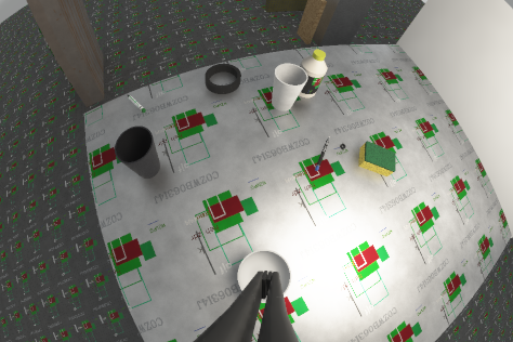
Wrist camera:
Operator: Looking at this frame, should the TCP go left to align with the pen at (321,155)? Answer yes or no.
Robot: no
Operator: Give the distance from the end effector fingertips to the cup at (136,148). I need it in mm.
Robot: 432
Operator: If the gripper were to line up with the bowl at (264,263), would it shift left or right?
Robot: left
Operator: how much do we shift the wrist sideways to center the fingers on the surface at (350,278)
I need it in mm.
Robot: right by 144
Operator: Estimate the left/right move needed to align the gripper with the surface at (194,157). I need it in mm.
Robot: left by 195
Operator: how about the pen at (321,155), up or down from the tool axis in the gripper cam?
Robot: up
Operator: Along the gripper's pointing direction, would the bowl at (264,263) lie beyond a 500 millimeters advance? Answer yes or no.
Robot: no
Operator: What's the left-right and up-down distance between where the gripper is pointing and the surface at (142,210), in mm?
Robot: left by 290 / up by 15
